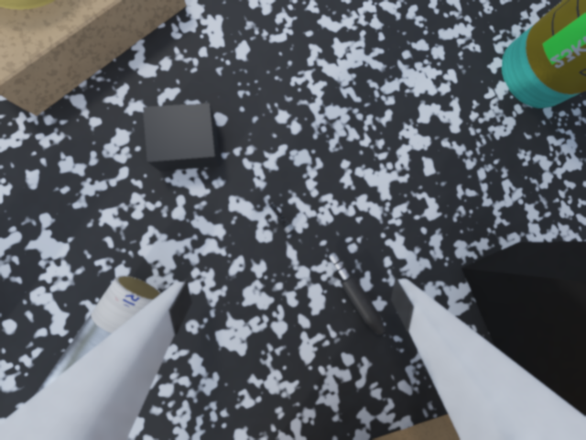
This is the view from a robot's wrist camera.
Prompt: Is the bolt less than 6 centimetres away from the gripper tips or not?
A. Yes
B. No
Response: A

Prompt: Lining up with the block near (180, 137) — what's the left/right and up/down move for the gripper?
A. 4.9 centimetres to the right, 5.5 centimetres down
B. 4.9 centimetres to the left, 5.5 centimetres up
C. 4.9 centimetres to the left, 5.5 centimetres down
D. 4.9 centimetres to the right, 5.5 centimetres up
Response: B

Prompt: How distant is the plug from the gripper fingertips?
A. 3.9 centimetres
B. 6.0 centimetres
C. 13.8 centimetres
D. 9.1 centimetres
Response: A

